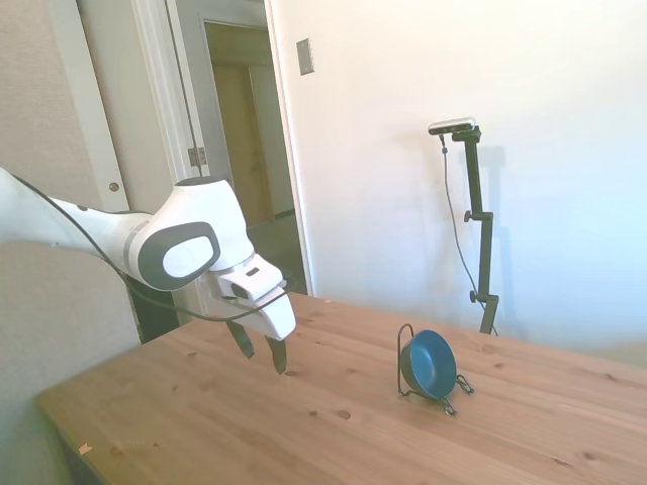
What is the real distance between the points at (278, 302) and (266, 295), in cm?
2.1
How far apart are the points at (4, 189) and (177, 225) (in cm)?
18.2
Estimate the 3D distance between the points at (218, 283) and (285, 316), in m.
0.113
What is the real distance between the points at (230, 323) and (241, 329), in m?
0.022
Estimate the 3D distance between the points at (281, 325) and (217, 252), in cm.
14.7
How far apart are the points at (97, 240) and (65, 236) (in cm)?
4.2
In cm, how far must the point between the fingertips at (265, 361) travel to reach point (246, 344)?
4.8
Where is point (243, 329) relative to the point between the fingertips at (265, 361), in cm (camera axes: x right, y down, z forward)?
-4.1, -5.6, 0.4
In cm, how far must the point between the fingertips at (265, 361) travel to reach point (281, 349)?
7.1
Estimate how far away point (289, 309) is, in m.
0.610
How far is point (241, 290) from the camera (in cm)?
58.5
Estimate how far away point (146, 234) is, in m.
0.512
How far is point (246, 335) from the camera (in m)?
0.730
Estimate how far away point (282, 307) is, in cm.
60.0
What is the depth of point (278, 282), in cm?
60.2
